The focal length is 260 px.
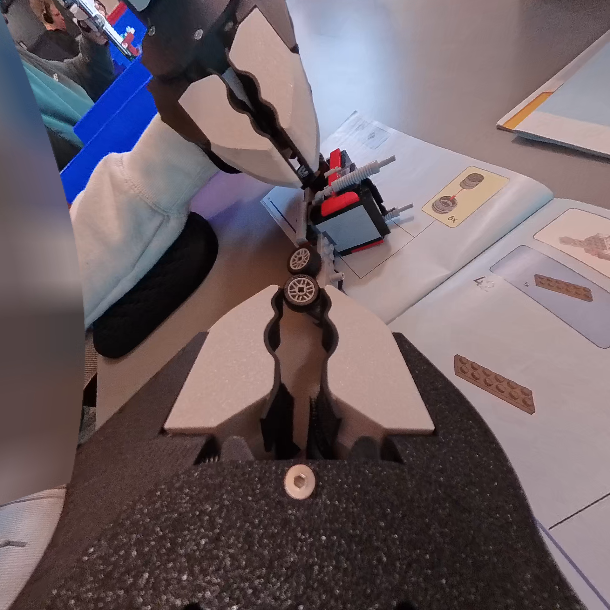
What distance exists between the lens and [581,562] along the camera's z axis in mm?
89

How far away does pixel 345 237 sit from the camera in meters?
0.17

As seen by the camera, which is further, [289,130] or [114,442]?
[289,130]

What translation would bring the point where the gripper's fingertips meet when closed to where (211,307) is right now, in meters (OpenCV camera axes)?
(-0.087, 0.010, 0.097)

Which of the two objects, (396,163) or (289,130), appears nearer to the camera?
(289,130)

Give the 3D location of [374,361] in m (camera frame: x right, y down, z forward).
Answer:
(0.022, 0.018, 0.083)

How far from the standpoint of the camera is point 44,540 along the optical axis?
226 millimetres

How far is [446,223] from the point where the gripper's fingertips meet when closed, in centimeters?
10.4

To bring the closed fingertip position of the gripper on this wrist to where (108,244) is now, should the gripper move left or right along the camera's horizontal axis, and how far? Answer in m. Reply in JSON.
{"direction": "left", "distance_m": 0.194}

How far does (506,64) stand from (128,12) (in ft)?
5.19

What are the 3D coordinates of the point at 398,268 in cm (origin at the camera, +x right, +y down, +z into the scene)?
(6.1, -2.3, 16.6)

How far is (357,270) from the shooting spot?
0.18 m

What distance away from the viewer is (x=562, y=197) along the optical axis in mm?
138

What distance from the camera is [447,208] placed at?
0.17 m

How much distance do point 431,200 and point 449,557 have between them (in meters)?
0.19

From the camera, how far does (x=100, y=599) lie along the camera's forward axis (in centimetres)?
3.7

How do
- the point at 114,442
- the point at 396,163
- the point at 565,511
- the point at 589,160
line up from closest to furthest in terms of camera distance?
the point at 114,442, the point at 565,511, the point at 589,160, the point at 396,163

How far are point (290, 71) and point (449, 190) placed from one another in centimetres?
11.9

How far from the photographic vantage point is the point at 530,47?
187mm

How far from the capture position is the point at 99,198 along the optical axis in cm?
24.6

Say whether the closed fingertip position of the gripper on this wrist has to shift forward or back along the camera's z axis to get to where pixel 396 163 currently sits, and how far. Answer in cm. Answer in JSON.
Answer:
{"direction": "forward", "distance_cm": 5.9}

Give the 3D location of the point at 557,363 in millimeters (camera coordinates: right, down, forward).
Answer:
(111, 26, 112)

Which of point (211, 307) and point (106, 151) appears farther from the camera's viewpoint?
point (106, 151)

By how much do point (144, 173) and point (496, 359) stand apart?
305mm

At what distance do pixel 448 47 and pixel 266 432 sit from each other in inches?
13.77

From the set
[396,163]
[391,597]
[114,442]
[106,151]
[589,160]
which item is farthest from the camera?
[106,151]

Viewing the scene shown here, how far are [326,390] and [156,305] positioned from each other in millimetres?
245
